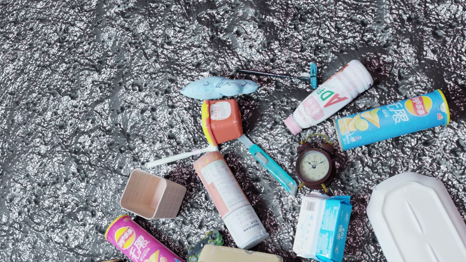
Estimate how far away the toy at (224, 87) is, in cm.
89.4
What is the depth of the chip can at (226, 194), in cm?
85.0
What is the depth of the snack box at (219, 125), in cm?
87.9
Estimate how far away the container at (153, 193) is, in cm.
87.5
